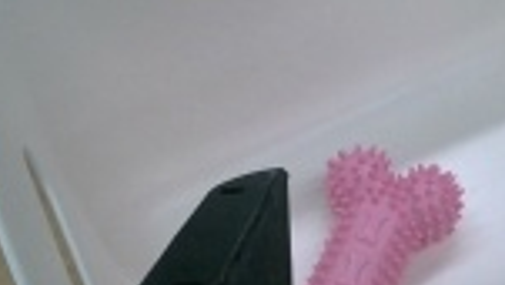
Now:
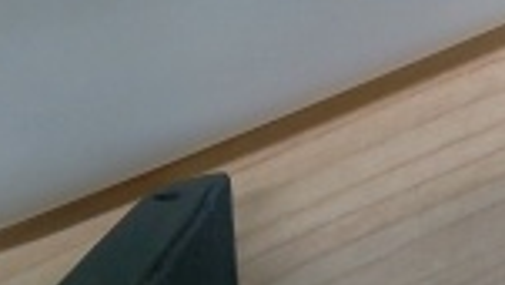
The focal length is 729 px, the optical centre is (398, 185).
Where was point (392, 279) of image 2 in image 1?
out of view
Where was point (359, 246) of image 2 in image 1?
out of view
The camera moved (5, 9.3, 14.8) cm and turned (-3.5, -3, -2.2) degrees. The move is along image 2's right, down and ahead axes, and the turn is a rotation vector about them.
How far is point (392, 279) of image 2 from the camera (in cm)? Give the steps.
Same point in image 1: out of view, so can't triangulate
Estimated depth ≈ 11.0 cm
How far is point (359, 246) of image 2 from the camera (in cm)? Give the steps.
Same point in image 1: out of view, so can't triangulate
Estimated depth ≈ 11.3 cm
